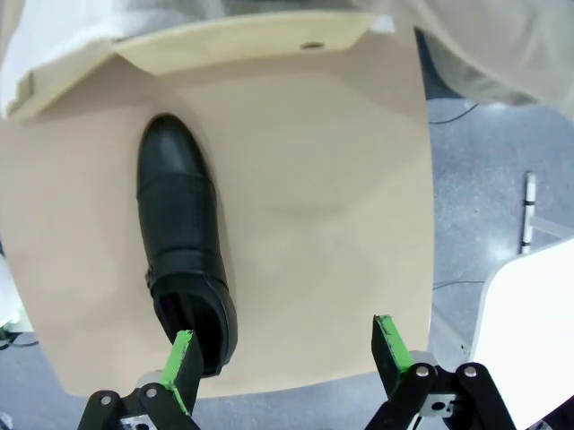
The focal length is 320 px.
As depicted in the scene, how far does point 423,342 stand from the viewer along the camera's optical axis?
43.0 centimetres

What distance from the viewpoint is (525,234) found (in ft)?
4.411

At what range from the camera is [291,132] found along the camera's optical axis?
347 mm

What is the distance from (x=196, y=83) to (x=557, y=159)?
6.074ft

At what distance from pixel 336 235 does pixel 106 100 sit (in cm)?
31.3

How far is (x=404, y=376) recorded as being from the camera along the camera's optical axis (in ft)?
0.303

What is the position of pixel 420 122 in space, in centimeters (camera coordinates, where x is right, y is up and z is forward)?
(15.9, 11.8, 35.5)

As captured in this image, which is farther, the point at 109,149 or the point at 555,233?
the point at 555,233

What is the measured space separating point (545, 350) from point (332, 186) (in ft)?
1.947

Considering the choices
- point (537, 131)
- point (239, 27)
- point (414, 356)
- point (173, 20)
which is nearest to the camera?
point (414, 356)

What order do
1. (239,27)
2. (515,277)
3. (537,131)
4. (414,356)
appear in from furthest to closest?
1. (537,131)
2. (515,277)
3. (239,27)
4. (414,356)

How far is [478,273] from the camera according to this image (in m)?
1.408

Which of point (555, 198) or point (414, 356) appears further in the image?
point (555, 198)

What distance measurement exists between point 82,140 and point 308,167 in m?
0.269

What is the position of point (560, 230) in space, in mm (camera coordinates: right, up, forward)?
(1242, -40, 1105)

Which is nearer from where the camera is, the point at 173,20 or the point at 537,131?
the point at 173,20

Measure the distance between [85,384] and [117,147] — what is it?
37.3 centimetres

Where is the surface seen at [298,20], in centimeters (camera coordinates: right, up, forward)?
(0.9, 15.3, 21.5)

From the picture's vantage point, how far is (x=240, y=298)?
0.386 meters

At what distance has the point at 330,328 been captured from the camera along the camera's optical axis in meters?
0.407

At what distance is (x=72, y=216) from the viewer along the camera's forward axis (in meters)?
0.346

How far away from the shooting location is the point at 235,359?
0.407 metres

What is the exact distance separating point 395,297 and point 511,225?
4.510 feet
